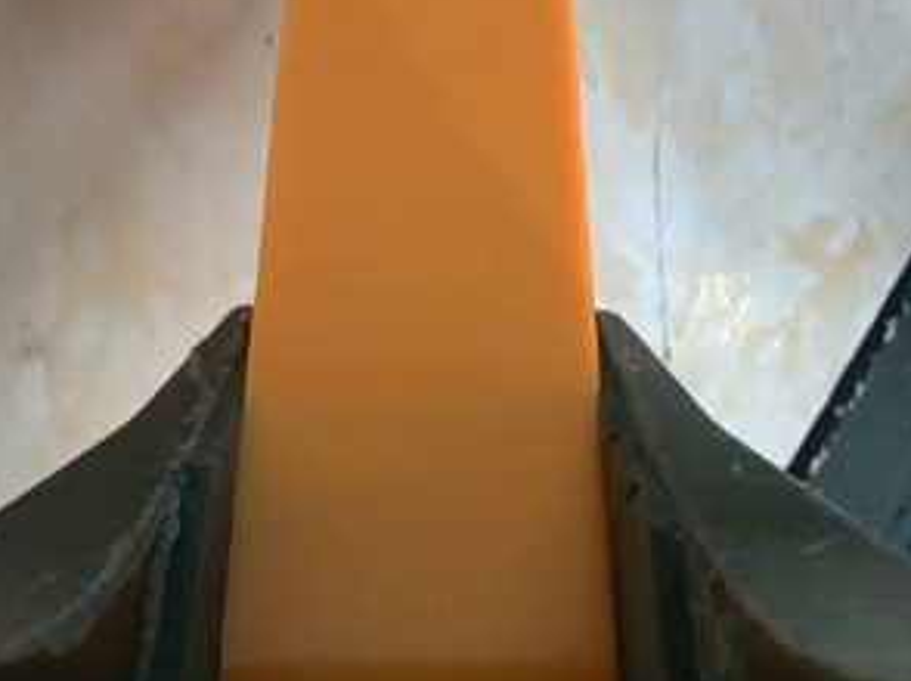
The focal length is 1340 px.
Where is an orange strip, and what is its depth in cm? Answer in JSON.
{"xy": [416, 636], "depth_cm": 10.1}
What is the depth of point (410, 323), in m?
0.117
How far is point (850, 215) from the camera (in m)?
0.370
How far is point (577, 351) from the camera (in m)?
0.117
